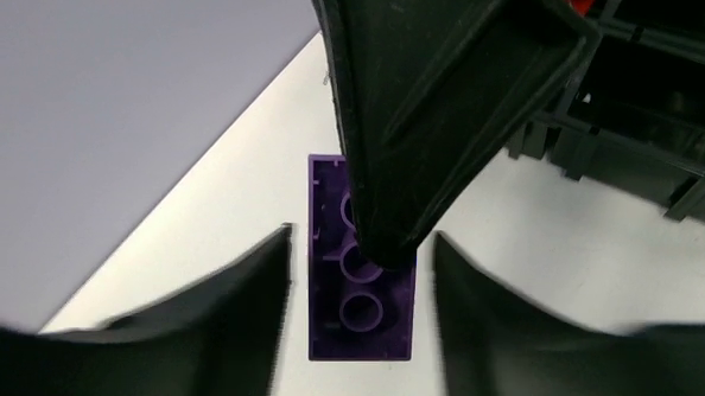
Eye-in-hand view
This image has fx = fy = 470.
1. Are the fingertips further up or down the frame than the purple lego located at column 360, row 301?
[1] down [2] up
2
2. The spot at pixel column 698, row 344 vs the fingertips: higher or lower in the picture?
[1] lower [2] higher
1
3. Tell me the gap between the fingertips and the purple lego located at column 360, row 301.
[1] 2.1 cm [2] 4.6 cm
1
